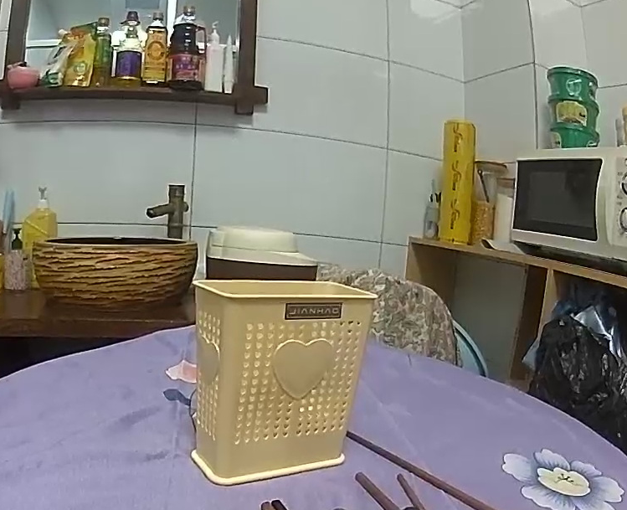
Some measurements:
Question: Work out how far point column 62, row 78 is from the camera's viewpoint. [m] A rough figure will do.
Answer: About 1.21 m.

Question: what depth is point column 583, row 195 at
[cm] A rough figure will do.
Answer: I'd say 108 cm.

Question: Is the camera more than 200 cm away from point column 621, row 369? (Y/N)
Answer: N

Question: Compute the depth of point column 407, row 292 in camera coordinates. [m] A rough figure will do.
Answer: 1.14 m from the camera.

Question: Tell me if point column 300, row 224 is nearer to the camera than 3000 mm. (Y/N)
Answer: Y

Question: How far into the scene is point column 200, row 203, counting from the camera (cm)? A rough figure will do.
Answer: About 144 cm from the camera.

